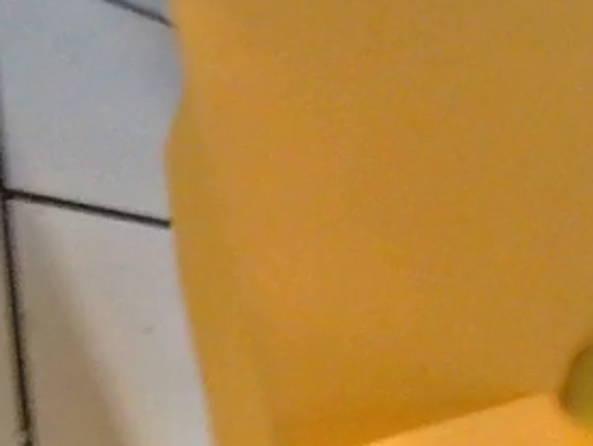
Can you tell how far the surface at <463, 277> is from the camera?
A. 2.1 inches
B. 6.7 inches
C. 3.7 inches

B

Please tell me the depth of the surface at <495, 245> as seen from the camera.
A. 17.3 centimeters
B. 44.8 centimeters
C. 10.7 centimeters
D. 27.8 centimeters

A

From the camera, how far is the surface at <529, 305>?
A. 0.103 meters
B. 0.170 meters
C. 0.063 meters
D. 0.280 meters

B

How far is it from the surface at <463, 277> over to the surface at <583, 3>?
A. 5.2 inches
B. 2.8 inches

B

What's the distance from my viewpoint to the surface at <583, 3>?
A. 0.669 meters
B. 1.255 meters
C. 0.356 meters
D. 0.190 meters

D

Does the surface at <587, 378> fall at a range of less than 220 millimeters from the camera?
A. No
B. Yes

B

